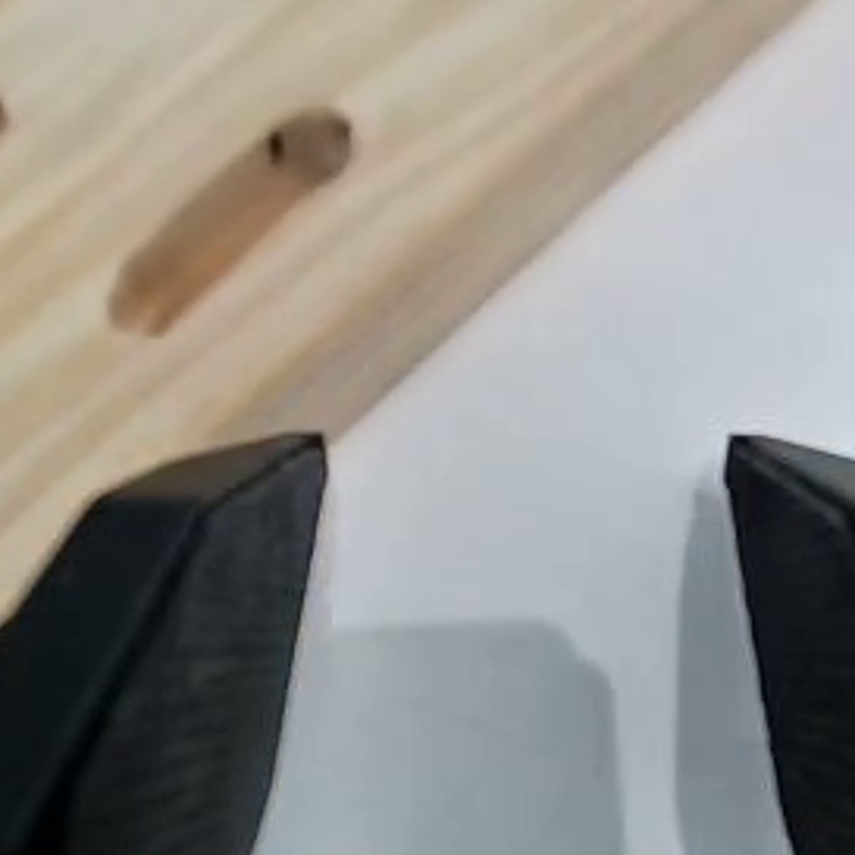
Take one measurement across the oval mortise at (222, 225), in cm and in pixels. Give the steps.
True size ~ 3.5 cm
Edge pixels: (114, 324), (344, 115)
Size in pixels = sqrt((344 - 114)**2 + (324 - 115)**2) = 311 px
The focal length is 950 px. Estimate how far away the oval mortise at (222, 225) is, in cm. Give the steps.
Distance from the camera = focal length * true size / size in pixels = 950 * 3.5 / 311 = 10.7 cm
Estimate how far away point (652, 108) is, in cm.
11.4
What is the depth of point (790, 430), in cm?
10.4
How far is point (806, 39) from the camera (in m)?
0.121
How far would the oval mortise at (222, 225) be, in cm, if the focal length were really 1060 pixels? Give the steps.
Distance from the camera = focal length * true size / size in pixels = 1060 * 3.5 / 311 = 11.9 cm
